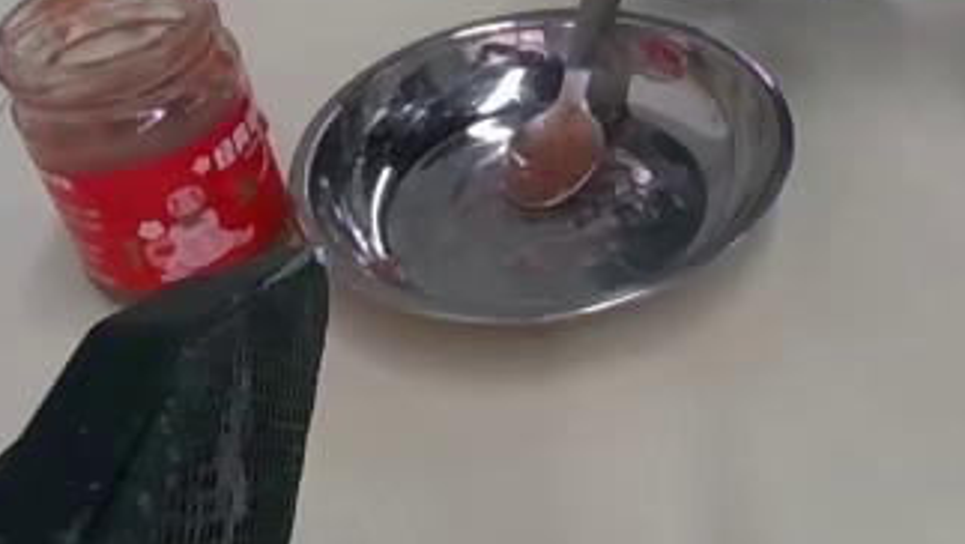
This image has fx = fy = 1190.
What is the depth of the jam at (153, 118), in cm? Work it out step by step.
True size ~ 5.6 cm
Opposite edges: (36, 164), (250, 81)
Apparent size = sqrt((250 - 36)**2 + (164 - 81)**2) = 230 px
Depth = focal length * true size / apparent size = 1190 * 5.6 / 230 = 29.0 cm
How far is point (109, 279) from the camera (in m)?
0.310
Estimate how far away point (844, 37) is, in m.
0.398
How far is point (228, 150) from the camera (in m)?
0.305
